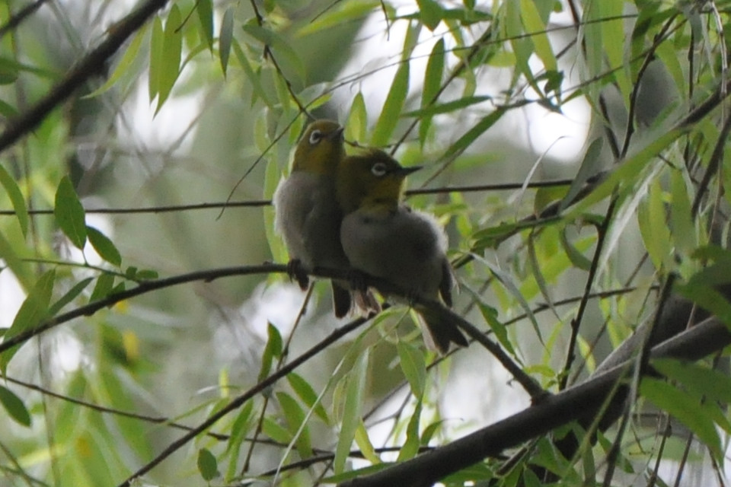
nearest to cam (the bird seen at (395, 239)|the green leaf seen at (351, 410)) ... the green leaf
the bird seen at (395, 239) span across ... 4.7 cm
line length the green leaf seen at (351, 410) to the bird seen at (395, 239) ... 15.2 cm
